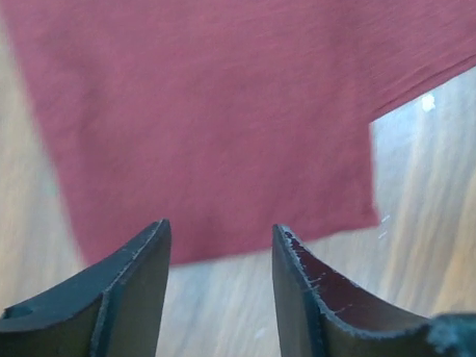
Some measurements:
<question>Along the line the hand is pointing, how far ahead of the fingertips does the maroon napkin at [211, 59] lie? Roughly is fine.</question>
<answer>0.13 m.</answer>
